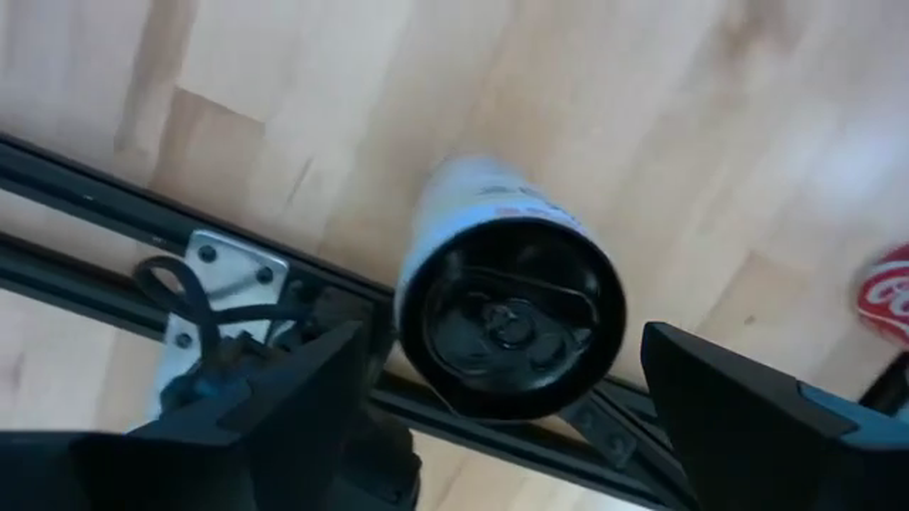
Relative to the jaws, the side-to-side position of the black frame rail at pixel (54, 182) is 21.3 cm left.
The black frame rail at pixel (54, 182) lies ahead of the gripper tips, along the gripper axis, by 13.0 cm.
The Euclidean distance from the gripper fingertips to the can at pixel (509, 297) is 1.1 cm.
